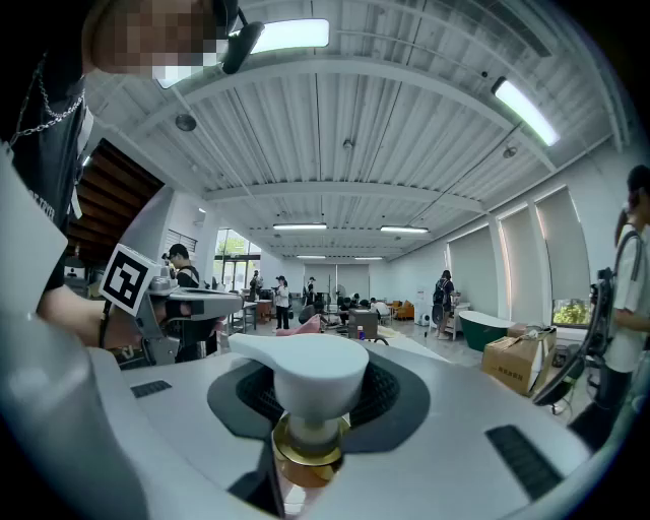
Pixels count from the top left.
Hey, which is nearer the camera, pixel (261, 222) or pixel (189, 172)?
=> Pixel (189, 172).
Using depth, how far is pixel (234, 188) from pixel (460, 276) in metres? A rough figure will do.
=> 5.4 meters.
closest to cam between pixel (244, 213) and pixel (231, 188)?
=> Pixel (231, 188).
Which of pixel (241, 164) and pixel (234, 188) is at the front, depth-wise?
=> Pixel (241, 164).
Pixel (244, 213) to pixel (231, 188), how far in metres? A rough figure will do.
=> 1.0 meters.
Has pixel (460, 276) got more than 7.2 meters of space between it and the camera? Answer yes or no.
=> No.
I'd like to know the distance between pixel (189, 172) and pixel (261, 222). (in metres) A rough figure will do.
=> 2.2 meters.
